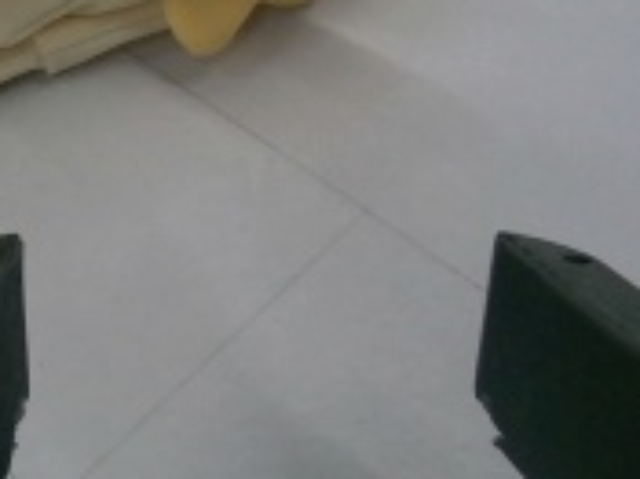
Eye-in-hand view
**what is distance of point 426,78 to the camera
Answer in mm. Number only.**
205

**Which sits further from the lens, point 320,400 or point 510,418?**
point 320,400

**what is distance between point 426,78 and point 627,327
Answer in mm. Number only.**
133

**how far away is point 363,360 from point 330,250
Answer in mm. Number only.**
27

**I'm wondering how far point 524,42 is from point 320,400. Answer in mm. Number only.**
110

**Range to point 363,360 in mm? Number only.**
163

